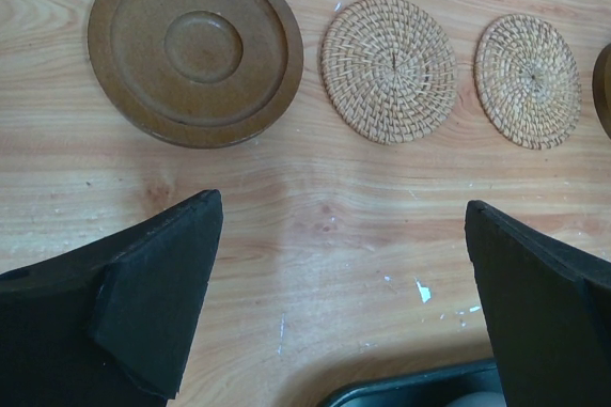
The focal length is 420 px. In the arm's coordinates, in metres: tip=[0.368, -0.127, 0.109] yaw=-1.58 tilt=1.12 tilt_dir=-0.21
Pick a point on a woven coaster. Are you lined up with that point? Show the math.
Woven coaster: at (388, 62)
Going straight down, the gripper lands at: (279, 217)
Offset right in the image ≈ 0.064 m
Offset up in the image ≈ 0.103 m
Image right, in the arm's axes = (cos(yaw), sin(yaw)) = (cos(-1.58), sin(-1.58)) = (-0.009, -1.000)
Image up, in the arm's axes = (-sin(yaw), cos(yaw)) = (1.000, -0.009)
Move = offset right * image right + offset up * image up = 0.064 * (-0.009, -1.000) + 0.103 * (1.000, -0.009) = (0.102, -0.065) m
Goal = tip + move = (0.368, -0.127) + (0.102, -0.065) = (0.470, -0.192) m
Length of the move = sqrt(0.102^2 + (-0.065)^2) = 0.121 m
Lined up (within 0.02 m)? 0.121 >= 0.02, so no
